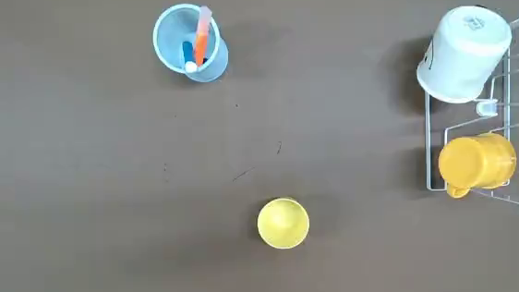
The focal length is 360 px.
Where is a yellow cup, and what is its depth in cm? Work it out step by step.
Pixel: (481, 162)
Edge pixels: (441, 172), (514, 152)
Size in the image = sqrt((514 - 441)^2 + (172 - 152)^2) = 76 px
Actual size: about 9.4 cm
Distance from the camera = focal length * actual size / size in the image = 360 * 9.4 / 76 = 44.5 cm
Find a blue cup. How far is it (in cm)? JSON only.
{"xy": [175, 28], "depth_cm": 50.1}
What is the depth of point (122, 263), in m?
0.624
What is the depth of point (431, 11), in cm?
56.0
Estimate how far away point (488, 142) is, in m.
0.455
